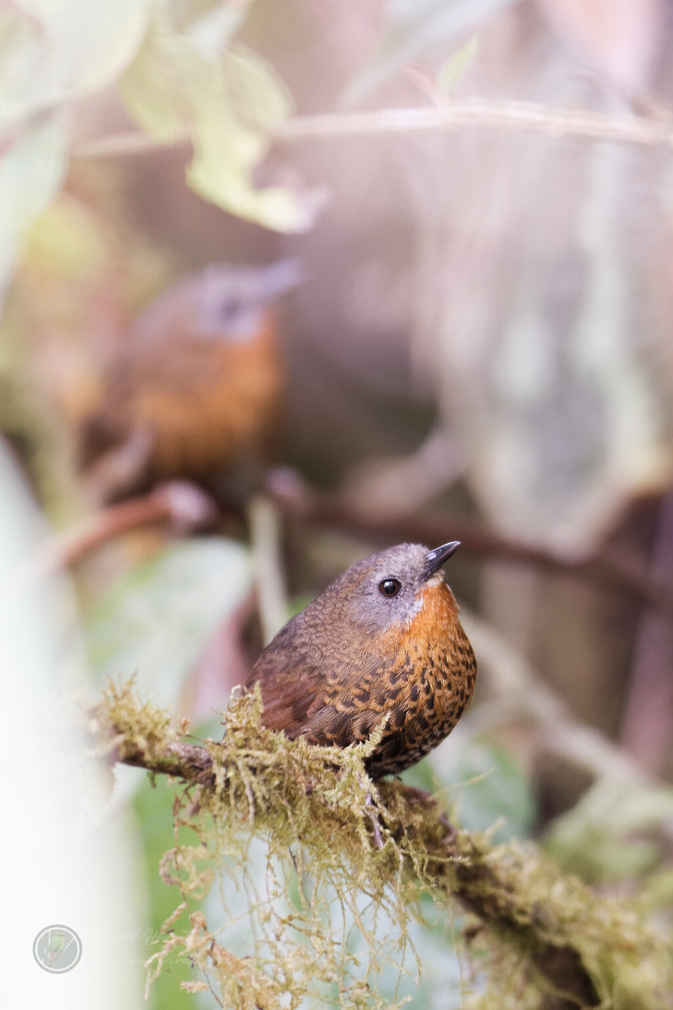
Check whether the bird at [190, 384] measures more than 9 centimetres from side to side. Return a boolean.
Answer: false
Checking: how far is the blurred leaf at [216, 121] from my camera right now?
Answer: roughly 21.0 centimetres
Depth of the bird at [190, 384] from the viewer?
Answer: roughly 28.2 centimetres
